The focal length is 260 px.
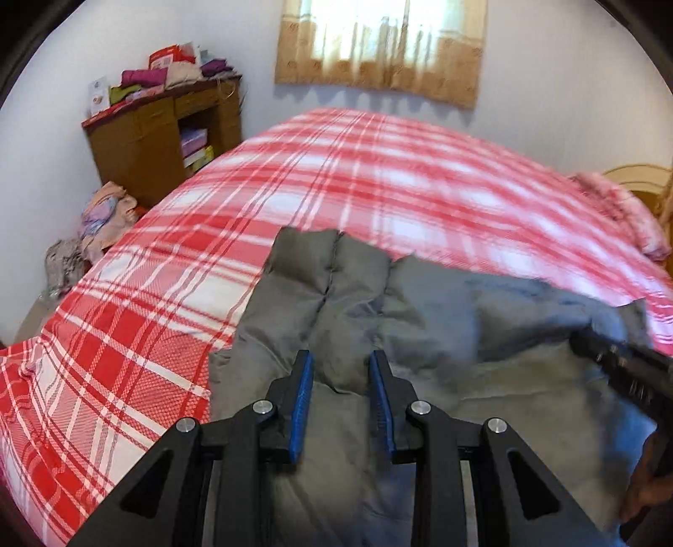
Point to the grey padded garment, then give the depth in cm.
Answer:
(358,303), 15.4 cm

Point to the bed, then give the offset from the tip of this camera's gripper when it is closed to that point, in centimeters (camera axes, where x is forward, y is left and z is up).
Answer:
(379, 168), offset (26.6, -6.9, 23.8)

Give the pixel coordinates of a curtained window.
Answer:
(379, 46)

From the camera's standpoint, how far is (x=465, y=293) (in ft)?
0.57

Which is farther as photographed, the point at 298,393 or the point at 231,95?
the point at 231,95

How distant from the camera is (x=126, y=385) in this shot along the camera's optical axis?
134 millimetres

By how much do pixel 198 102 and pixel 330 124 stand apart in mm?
1261

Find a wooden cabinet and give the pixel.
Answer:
(143, 143)

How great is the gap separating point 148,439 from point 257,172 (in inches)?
14.98

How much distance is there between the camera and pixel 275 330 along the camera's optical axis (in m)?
0.14

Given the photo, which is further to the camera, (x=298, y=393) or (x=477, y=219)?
(x=477, y=219)

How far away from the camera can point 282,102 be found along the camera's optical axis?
63.38 inches

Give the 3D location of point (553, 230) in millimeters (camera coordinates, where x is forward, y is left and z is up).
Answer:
(343, -399, 109)

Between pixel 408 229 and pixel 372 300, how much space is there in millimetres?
153

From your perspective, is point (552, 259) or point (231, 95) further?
point (231, 95)

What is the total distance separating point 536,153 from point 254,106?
231.8 centimetres

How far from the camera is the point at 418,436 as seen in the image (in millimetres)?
67

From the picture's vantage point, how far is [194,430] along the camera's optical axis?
0.06 metres

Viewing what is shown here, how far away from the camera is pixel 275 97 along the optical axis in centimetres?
157.9

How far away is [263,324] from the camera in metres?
0.14

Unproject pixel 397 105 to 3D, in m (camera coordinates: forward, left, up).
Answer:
(1.482, -0.431, 1.334)
